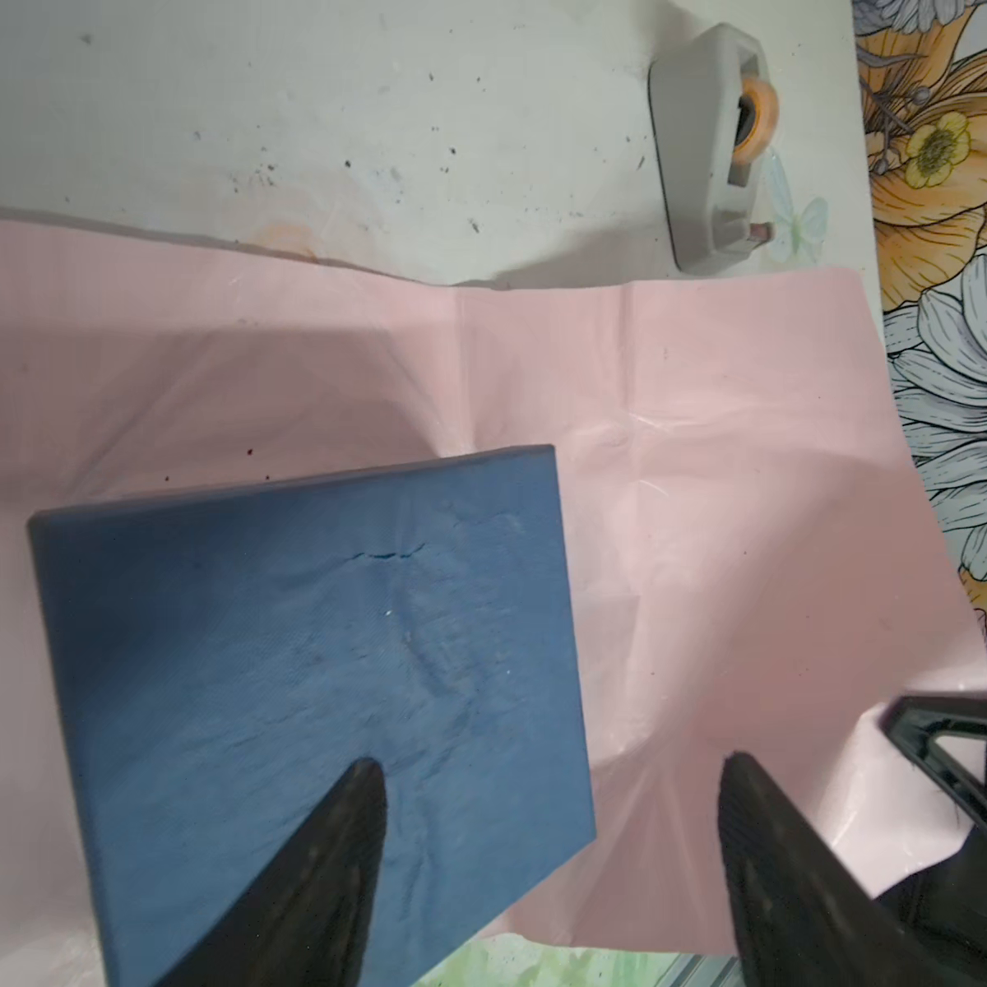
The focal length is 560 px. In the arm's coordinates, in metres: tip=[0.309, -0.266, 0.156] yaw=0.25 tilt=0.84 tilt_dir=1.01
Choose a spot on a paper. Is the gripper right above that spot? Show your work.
Paper: pixel (19, 368)
Where the gripper would land: (385, 697)
Offset right in the image ≈ -0.081 m
Offset up in the image ≈ 0.085 m
Image right, in the arm's axes = (cos(yaw), sin(yaw)) = (cos(0.25), sin(0.25)) = (0.969, 0.247)
Image up, in the arm's axes = (-sin(yaw), cos(yaw)) = (-0.247, 0.969)
Move = offset right × image right + offset up × image up = -0.081 × (0.969, 0.247) + 0.085 × (-0.247, 0.969) = (-0.099, 0.062) m
New position = tip + move = (0.309, -0.266) + (-0.099, 0.062) = (0.210, -0.204) m
Distance to move = √((-0.099)² + 0.062²) = 0.117 m
Lined up (within 0.02 m)? 0.117 ≥ 0.02, so no
